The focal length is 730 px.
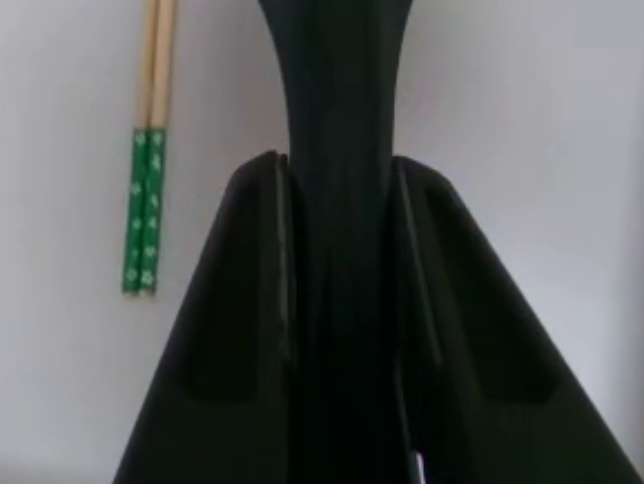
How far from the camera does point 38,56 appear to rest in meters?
0.330

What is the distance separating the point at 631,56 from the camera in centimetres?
32.5

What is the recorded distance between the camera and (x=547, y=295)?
32.8cm

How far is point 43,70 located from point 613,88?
0.849 feet

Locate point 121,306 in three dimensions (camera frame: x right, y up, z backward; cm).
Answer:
(-9.2, -3.0, -33.4)

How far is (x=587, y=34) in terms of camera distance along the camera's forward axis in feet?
1.067

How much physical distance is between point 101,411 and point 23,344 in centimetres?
4.7

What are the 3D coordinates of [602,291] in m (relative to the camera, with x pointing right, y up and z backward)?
(0.122, -0.021, -0.327)

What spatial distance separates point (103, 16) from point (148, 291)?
5.09 inches

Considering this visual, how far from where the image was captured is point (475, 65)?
328 millimetres

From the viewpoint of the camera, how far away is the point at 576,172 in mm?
328

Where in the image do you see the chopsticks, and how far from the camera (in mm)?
[157,45], 330 mm

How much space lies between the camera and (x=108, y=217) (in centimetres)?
33.4

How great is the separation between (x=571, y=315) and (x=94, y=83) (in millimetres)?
239

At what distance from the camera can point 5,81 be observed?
1.079 feet
